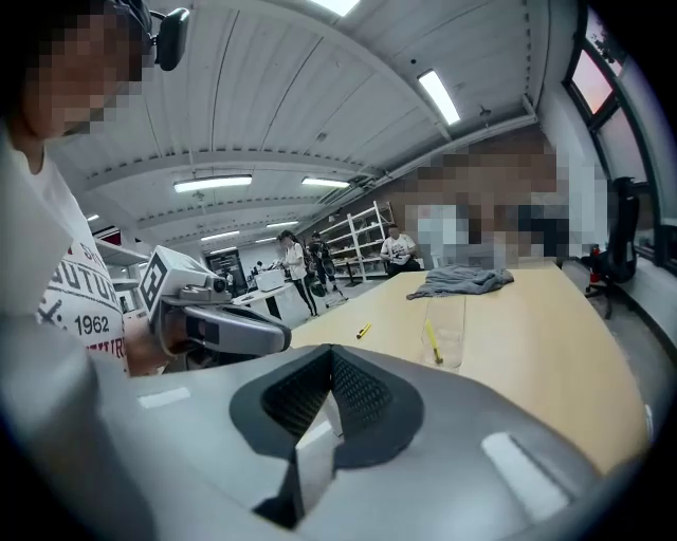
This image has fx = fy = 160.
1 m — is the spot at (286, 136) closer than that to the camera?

Nope.

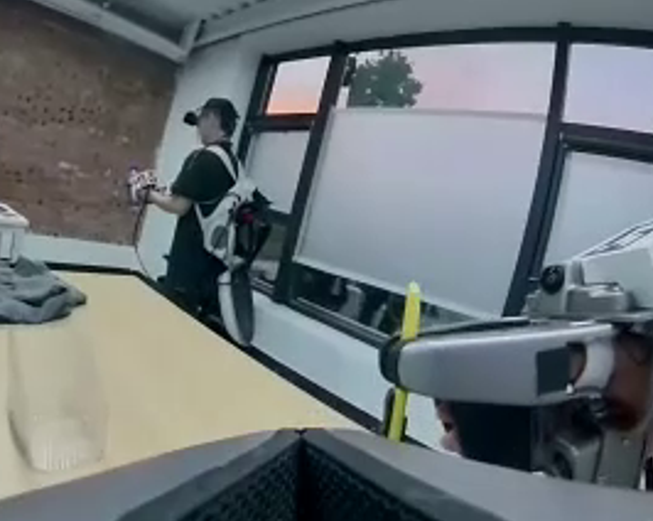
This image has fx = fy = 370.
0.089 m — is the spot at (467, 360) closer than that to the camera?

Nope.

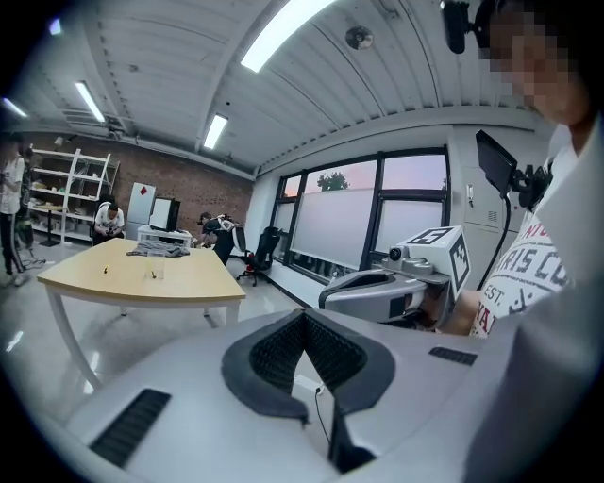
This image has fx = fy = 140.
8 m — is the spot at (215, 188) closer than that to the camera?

Yep.

